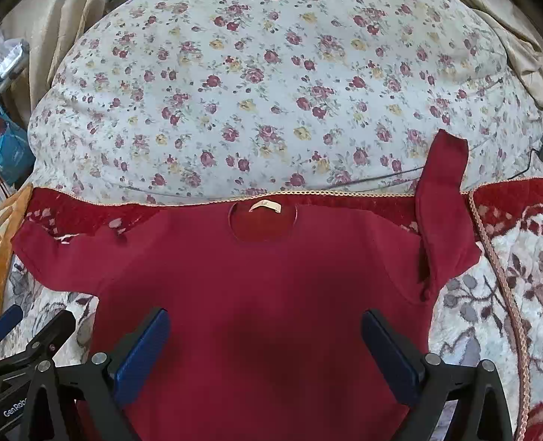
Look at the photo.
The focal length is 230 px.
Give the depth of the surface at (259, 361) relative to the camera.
Its depth is about 16.9 cm.
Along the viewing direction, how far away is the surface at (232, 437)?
I'd estimate 11.4 cm.
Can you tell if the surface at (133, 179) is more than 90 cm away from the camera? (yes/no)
no
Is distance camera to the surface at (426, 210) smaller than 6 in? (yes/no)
no
